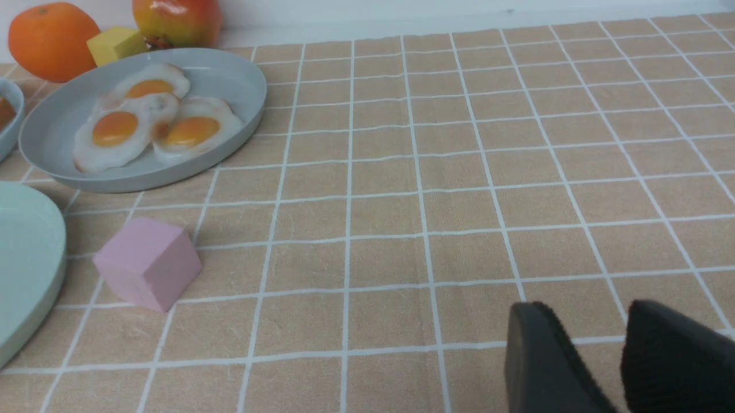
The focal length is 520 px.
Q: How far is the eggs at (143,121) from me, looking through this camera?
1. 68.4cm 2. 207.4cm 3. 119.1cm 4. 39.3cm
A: 4
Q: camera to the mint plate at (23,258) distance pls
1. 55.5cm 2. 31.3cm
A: 2
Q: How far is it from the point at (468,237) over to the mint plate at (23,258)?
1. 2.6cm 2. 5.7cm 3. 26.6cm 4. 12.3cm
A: 3
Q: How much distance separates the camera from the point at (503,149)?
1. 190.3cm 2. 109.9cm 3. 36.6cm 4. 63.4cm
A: 3
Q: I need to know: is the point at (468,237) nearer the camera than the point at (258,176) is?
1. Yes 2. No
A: 1
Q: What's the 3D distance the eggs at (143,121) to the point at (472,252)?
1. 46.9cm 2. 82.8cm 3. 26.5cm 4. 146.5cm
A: 3
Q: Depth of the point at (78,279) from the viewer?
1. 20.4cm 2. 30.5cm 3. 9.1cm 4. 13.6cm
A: 2
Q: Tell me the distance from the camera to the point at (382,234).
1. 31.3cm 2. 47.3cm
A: 1
